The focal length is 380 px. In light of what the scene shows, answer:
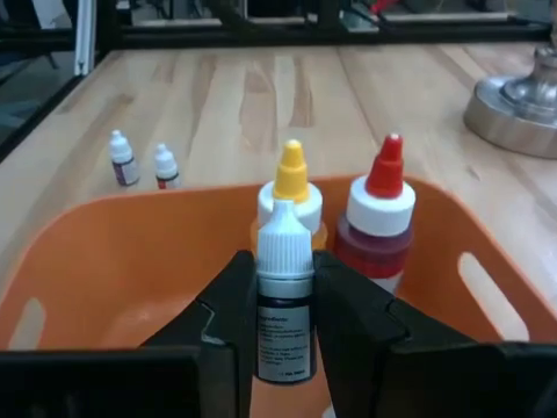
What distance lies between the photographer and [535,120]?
0.357m

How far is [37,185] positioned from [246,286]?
32.3 centimetres

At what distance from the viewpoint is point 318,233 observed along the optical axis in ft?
0.537

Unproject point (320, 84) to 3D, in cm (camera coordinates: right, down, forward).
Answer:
(5.5, -16.4, 50.0)

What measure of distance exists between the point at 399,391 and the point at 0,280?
277 millimetres

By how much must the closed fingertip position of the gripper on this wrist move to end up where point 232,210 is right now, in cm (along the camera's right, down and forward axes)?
(-2.8, -1.7, 9.1)

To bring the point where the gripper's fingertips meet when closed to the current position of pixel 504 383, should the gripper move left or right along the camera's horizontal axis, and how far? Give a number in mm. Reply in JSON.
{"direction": "right", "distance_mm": 19}

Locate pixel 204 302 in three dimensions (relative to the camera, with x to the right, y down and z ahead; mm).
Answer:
(-15, 18, 73)

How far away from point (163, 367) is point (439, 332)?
0.162 feet

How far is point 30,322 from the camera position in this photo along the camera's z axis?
0.508ft

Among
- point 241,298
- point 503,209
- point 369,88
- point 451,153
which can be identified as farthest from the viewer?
point 369,88

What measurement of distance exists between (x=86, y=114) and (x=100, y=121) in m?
0.029

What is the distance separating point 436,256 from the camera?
0.202 meters

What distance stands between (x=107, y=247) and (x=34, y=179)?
0.197 metres

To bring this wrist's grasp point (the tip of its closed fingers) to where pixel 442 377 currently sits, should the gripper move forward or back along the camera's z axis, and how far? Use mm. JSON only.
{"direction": "back", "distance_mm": 62}

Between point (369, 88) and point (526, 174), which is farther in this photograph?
point (369, 88)

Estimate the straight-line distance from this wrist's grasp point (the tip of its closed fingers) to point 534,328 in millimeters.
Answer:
102

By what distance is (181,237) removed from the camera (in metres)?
0.204

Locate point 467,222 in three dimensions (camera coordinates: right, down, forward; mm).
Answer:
(88, 6, 181)

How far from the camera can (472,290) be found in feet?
0.590

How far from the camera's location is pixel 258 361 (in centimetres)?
9.4

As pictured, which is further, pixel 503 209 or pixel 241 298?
pixel 503 209

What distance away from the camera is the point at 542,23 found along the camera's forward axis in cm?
64.6

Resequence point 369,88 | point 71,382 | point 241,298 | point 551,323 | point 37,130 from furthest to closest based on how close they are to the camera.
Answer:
point 369,88, point 37,130, point 551,323, point 241,298, point 71,382

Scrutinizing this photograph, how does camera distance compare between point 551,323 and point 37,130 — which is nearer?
point 551,323

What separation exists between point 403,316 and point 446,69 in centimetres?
56.2

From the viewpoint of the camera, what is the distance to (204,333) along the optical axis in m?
0.062
